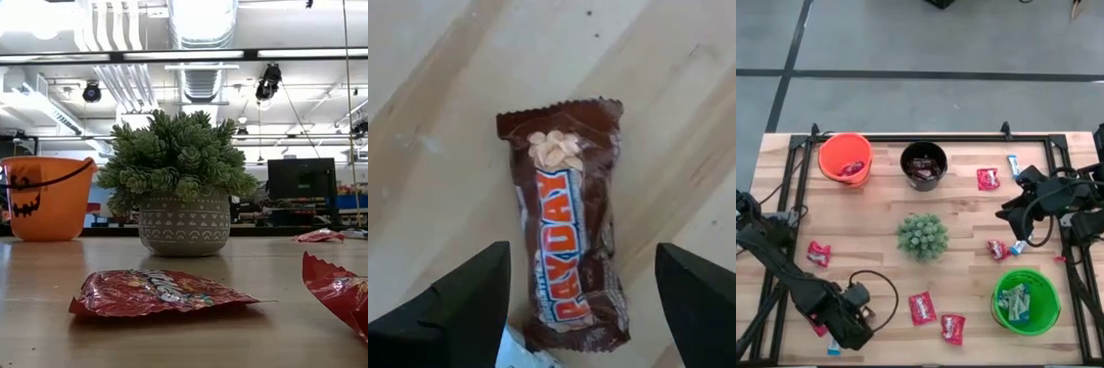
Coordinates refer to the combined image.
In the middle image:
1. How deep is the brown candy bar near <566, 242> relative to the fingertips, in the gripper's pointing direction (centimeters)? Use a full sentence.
The gripper's remaining advance to be level with the brown candy bar near <566, 242> is 1.1 centimeters.
